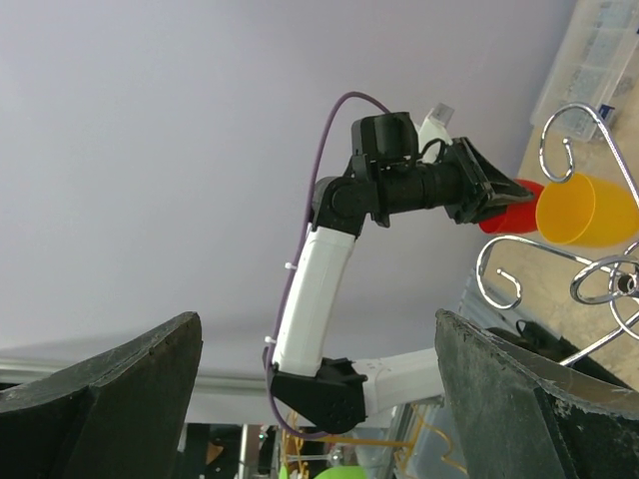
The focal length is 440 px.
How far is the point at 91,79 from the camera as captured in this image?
669 millimetres

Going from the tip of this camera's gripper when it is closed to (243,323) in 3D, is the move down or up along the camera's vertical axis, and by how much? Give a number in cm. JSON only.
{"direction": "down", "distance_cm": 13.8}

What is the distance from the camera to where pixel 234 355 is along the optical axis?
0.869m

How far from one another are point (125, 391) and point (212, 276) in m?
0.735

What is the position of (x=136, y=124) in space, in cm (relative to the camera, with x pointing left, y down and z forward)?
(29.6, -18.6, 70.0)

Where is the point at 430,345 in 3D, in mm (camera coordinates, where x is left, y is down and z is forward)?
(-244, 234, 949)

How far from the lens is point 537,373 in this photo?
8.7 centimetres

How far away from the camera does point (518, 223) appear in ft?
1.898

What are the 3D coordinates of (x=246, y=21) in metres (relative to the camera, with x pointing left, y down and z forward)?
(0.115, -0.341, 0.680)

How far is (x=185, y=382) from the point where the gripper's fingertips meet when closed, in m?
0.046

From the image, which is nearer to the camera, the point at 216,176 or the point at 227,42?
the point at 227,42

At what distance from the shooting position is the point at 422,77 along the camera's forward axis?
75.4 cm

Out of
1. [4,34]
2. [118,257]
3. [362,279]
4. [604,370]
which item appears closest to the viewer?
[604,370]

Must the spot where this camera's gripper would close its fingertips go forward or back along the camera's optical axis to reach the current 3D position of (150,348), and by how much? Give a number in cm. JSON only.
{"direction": "back", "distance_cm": 4.3}

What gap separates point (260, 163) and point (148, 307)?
1.120 feet

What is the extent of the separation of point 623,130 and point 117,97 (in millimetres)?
755

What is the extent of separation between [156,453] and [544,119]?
767mm

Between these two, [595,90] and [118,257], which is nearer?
[595,90]

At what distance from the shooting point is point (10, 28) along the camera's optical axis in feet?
2.065

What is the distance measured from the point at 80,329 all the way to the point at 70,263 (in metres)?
0.131

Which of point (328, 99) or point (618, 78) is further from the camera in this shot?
point (328, 99)

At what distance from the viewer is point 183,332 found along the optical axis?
128mm

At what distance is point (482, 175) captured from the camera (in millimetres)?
532

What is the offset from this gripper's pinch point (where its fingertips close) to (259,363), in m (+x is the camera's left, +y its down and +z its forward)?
(0.123, 0.226, 0.735)

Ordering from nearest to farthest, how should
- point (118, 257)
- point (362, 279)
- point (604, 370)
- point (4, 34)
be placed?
point (604, 370) < point (4, 34) < point (118, 257) < point (362, 279)

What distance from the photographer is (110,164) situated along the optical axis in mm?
713

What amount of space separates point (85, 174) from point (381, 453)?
2.997 ft
